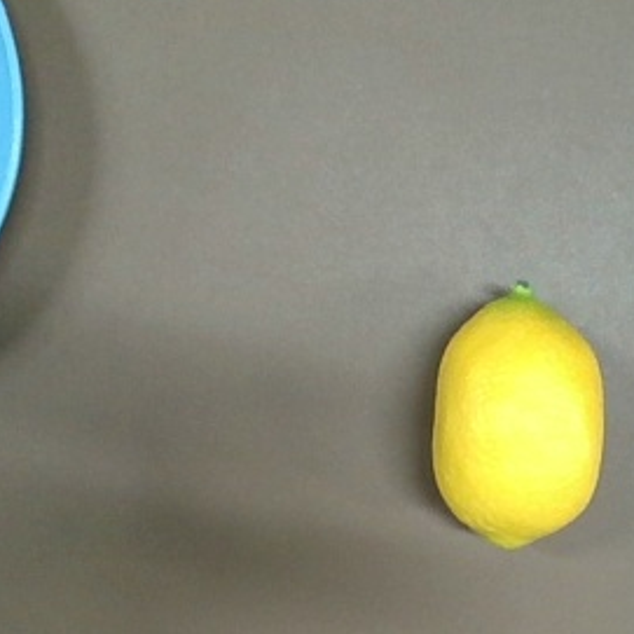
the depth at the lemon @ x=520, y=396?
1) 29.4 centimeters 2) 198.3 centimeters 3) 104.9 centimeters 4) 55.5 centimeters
1
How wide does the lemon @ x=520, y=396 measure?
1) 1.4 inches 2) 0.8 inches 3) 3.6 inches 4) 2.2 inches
4
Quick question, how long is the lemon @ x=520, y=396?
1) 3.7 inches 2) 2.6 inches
1
